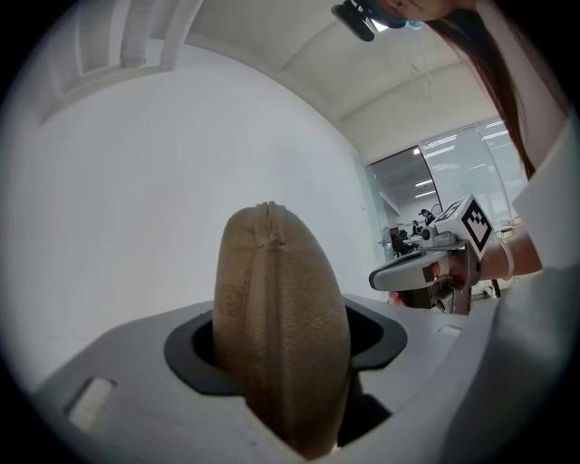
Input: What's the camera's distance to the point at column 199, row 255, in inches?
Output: approximately 15.0 inches
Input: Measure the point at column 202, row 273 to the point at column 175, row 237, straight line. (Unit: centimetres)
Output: approximately 13.6 centimetres
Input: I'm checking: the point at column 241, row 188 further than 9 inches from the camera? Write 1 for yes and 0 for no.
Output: 1
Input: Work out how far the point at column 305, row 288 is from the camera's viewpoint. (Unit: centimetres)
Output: approximately 6.1 centimetres
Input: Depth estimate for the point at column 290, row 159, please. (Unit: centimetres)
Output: approximately 77.3 centimetres
